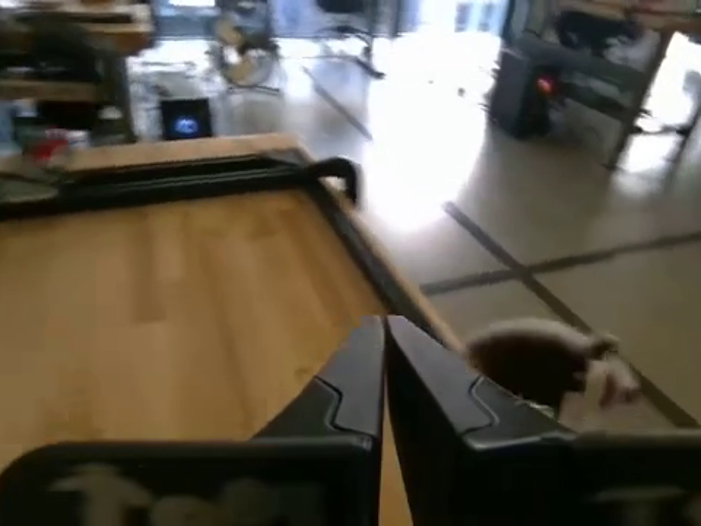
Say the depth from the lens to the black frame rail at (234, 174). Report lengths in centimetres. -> 57.8 centimetres
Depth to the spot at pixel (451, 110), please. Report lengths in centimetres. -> 360.3 centimetres
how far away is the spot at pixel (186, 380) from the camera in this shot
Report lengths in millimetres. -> 344 millimetres
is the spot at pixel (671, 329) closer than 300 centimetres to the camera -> yep
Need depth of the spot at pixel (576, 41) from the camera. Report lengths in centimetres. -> 313.1 centimetres
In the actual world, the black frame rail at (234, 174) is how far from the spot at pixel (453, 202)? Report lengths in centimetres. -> 195.2 centimetres
